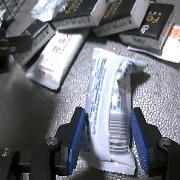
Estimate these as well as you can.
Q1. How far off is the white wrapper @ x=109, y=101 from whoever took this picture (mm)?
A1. Approx. 119 mm.

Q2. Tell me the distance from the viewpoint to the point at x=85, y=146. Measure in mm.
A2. Approx. 118 mm.

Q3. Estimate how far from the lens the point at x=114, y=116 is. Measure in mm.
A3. Approx. 115 mm.

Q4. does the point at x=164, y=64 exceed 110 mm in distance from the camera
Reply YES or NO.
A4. YES.

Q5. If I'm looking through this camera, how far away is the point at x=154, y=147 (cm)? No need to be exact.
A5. Approx. 7 cm.

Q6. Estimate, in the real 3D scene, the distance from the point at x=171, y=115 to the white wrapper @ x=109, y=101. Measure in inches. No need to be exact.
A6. Approx. 3 in.

